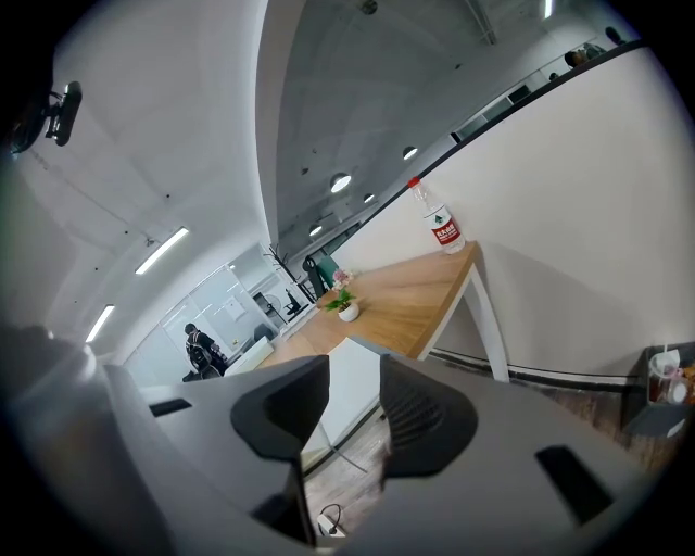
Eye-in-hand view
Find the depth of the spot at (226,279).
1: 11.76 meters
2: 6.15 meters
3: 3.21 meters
3
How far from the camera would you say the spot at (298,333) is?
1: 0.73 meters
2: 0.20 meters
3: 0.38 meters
1
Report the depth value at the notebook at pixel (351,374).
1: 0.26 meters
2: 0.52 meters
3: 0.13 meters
1
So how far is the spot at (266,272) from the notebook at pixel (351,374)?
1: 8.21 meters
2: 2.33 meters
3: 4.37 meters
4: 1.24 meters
3
